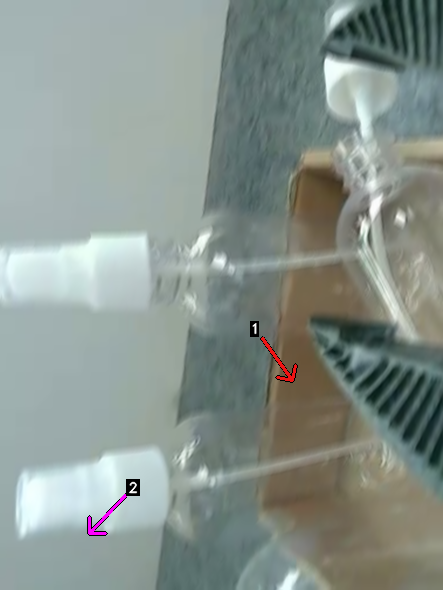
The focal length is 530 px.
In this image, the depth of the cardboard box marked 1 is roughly 0.221 m.
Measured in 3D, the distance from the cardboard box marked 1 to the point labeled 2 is 0.262 m.
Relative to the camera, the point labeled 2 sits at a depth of 0.402 m.
